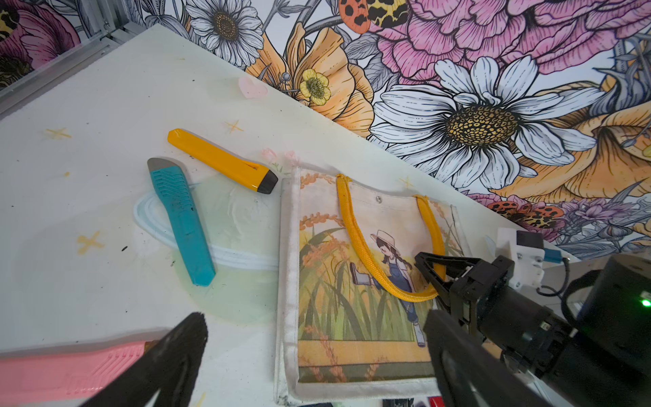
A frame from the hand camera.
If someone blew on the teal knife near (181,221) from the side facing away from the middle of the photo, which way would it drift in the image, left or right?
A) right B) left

A)

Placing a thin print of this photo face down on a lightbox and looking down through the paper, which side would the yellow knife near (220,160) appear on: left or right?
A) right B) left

A)

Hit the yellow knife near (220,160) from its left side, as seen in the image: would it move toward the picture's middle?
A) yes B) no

A)

